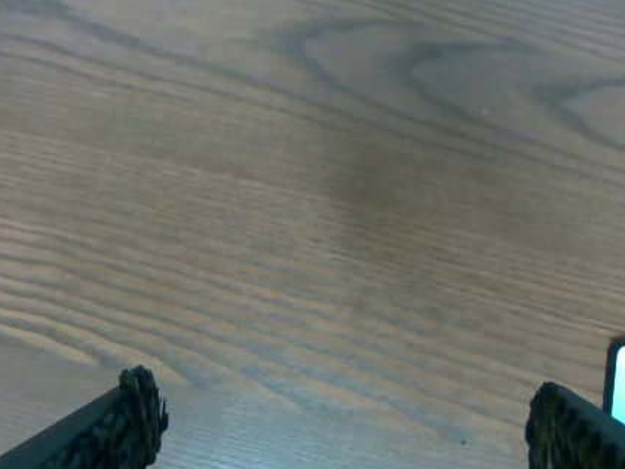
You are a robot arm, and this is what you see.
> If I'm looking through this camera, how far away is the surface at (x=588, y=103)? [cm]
~34.0 centimetres
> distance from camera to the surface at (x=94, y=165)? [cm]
~34.8 centimetres
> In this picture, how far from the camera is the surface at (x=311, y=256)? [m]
~0.324 metres
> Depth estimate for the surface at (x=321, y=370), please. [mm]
~306 millimetres
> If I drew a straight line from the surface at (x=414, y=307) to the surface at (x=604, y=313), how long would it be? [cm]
~12.6 centimetres
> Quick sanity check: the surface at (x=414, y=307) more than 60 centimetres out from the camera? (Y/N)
N
